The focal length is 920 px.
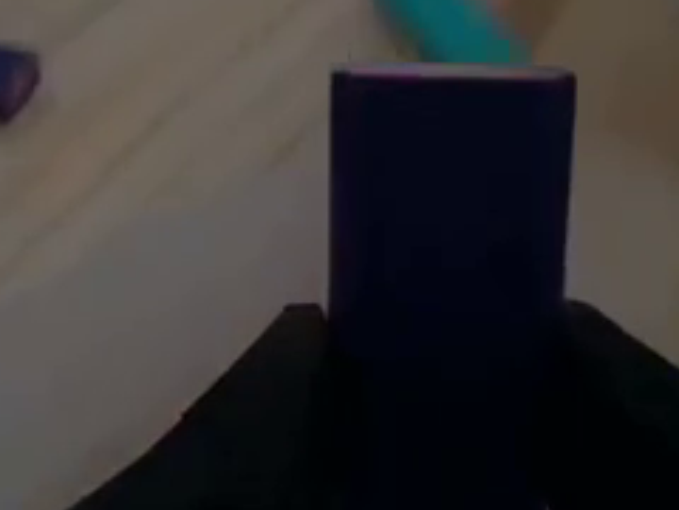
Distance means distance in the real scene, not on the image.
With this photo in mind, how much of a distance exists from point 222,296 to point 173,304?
0.045 feet

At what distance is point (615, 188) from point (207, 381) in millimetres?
141

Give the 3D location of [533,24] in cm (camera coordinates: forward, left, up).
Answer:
(33.6, -7.2, 8.6)

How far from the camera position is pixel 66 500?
0.231 meters

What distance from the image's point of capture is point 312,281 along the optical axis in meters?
0.268

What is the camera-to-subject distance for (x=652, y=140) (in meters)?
0.302

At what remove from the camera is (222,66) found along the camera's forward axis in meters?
0.320

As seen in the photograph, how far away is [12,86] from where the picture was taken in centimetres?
29.7

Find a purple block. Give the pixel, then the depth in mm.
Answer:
[454,188], 91 mm

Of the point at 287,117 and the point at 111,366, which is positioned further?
the point at 287,117

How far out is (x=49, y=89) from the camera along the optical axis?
313 millimetres

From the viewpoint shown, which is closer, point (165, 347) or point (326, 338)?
point (326, 338)

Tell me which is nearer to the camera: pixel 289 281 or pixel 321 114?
pixel 289 281

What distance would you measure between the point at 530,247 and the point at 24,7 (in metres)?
0.295

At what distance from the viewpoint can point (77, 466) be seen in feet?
0.774

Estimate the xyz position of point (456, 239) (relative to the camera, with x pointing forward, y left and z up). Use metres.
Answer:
(0.092, -0.012, 0.002)

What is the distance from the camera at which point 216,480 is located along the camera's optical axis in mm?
67

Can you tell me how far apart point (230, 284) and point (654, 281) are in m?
0.125
